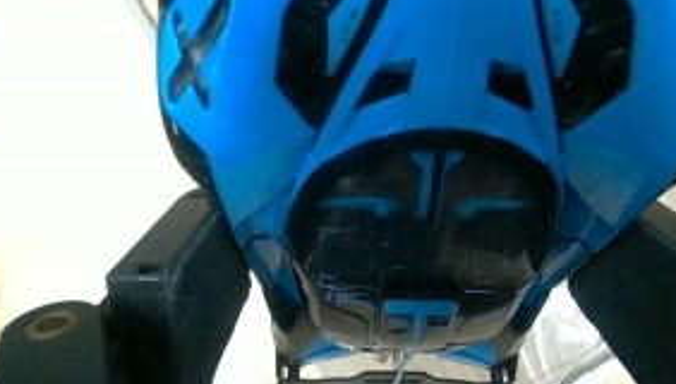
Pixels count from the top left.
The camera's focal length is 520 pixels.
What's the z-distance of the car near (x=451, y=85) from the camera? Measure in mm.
Approximately 51 millimetres
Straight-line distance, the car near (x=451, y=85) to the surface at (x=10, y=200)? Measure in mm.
Approximately 262 millimetres
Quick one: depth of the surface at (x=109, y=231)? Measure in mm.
Approximately 255 millimetres
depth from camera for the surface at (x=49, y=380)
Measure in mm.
Approximately 55 millimetres
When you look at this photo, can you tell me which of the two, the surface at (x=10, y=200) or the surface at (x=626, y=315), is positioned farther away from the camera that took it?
The surface at (x=10, y=200)
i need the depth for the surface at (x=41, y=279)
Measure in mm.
Approximately 251 millimetres
